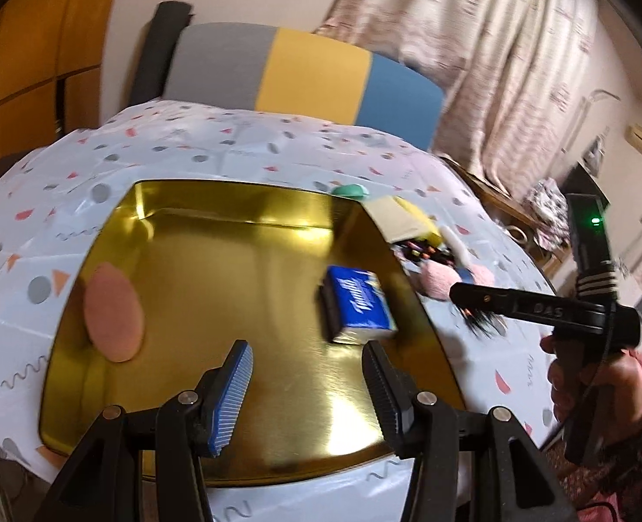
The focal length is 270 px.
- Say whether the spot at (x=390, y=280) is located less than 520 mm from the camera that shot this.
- Yes
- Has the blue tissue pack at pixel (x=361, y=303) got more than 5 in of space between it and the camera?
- Yes
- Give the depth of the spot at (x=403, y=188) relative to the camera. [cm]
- It's about 61.4 cm away.
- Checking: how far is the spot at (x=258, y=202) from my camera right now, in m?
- Approximately 0.307 m.
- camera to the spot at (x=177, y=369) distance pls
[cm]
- Somewhere near 16.7 cm.
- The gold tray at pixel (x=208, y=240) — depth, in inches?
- Roughly 10.9 in.
